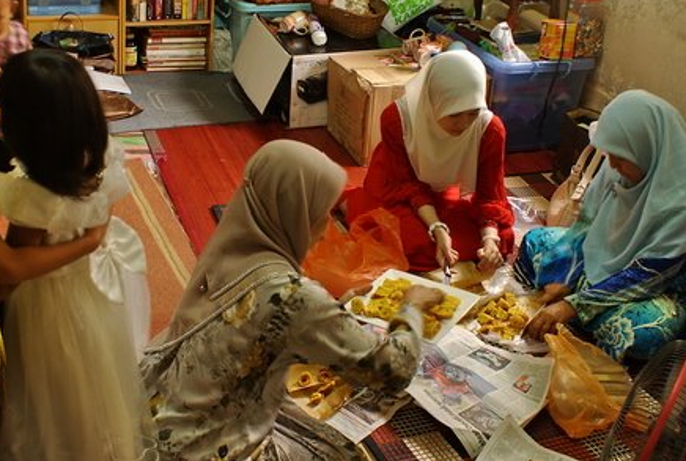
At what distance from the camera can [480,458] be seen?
233 cm

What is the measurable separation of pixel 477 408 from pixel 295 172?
989mm

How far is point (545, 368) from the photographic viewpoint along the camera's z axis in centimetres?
267

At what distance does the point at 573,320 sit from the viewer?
2.92 meters

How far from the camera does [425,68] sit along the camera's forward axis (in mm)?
3132

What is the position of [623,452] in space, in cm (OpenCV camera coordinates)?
(59, 46, 196)

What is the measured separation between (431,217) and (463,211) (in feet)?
0.50

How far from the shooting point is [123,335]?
195 cm

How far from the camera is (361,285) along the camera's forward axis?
2962mm

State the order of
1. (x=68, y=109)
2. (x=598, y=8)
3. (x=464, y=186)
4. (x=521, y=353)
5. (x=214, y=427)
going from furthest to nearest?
1. (x=598, y=8)
2. (x=464, y=186)
3. (x=521, y=353)
4. (x=214, y=427)
5. (x=68, y=109)

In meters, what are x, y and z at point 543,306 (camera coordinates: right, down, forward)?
(0.64, 0.24, 2.97)

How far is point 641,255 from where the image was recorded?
2764 mm

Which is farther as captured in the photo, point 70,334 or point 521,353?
point 521,353

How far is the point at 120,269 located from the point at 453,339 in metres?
1.14

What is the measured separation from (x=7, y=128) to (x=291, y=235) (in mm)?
610

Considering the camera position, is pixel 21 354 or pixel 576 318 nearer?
pixel 21 354

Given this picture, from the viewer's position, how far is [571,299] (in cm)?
285

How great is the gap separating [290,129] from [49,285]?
2.51m

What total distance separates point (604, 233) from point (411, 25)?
1.95 m

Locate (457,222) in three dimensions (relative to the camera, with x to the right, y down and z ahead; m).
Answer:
(0.39, -0.03, 3.21)

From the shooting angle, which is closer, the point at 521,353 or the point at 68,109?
the point at 68,109

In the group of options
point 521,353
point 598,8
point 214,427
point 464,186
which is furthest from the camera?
point 598,8

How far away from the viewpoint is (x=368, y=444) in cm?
244
